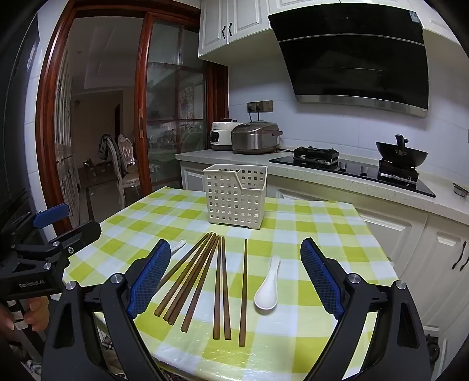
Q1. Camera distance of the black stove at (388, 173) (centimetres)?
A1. 59.6 centimetres

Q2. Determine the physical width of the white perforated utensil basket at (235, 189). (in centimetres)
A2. 14.7 centimetres

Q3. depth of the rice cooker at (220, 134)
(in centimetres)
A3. 129.7 centimetres

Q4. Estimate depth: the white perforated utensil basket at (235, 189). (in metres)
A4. 0.431 metres

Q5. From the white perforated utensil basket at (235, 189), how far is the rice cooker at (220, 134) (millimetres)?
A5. 974 millimetres

